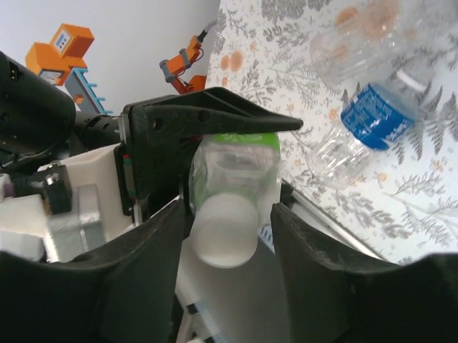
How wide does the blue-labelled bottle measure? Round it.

about 6 cm

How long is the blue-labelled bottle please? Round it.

about 19 cm

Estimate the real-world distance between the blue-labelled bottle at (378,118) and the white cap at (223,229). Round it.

about 23 cm

